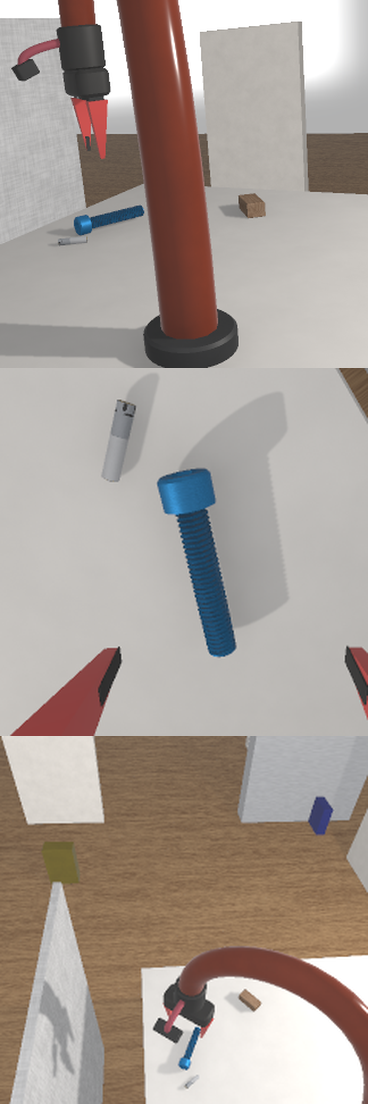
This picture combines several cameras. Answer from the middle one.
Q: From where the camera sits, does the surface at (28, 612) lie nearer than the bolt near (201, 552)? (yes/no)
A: No
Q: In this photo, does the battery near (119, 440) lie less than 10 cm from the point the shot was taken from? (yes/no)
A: No
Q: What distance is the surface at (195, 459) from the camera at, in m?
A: 0.251 m
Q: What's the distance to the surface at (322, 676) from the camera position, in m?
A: 0.291 m
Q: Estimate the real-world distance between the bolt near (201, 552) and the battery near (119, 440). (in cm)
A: 7.7 cm
